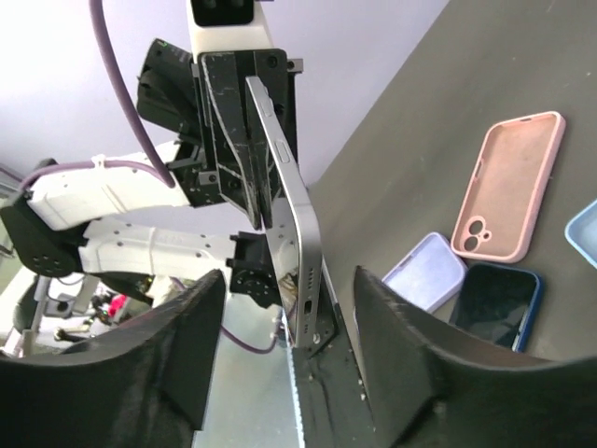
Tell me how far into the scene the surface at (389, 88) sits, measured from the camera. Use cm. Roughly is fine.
The depth is 66 centimetres.
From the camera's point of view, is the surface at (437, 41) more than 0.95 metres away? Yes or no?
no
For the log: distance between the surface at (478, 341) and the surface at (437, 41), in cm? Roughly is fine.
The distance is about 63 centimetres.
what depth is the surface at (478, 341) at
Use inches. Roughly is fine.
Its depth is about 3 inches.
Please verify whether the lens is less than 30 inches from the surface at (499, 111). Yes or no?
yes
